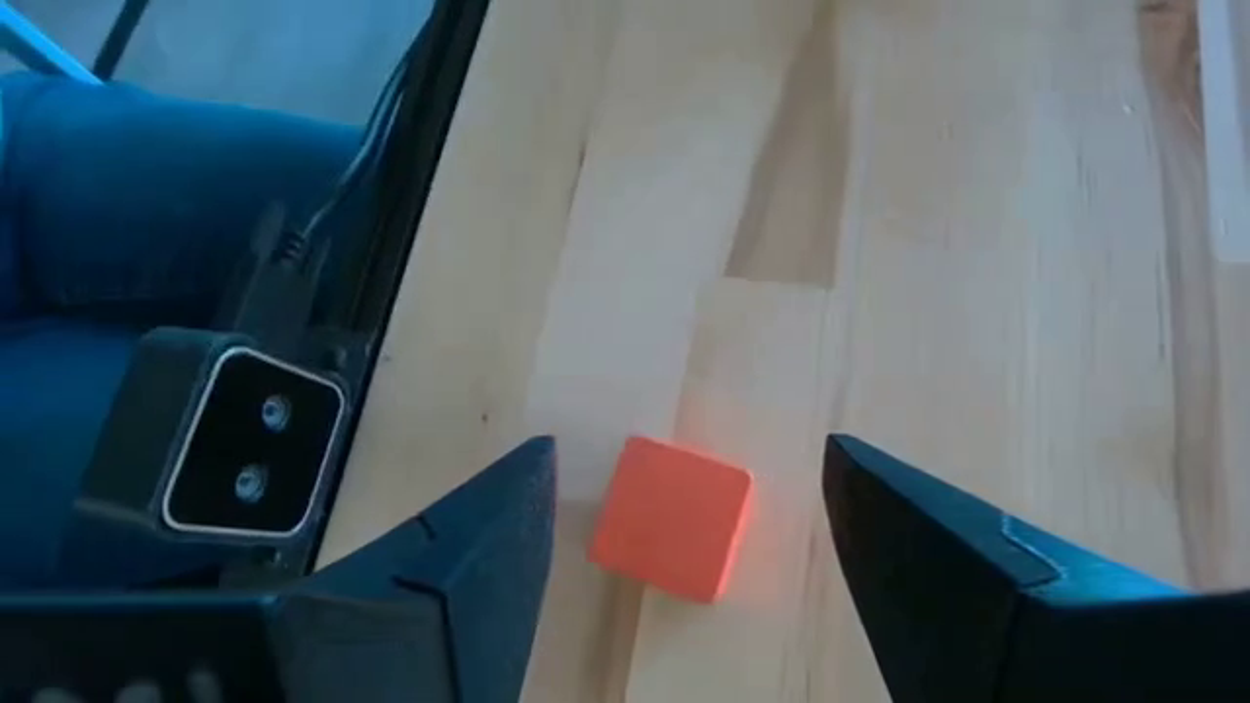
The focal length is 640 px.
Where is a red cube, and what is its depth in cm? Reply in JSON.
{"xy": [674, 516], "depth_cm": 13.6}
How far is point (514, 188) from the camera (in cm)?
20.4
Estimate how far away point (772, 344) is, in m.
0.174
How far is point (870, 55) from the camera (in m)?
0.198
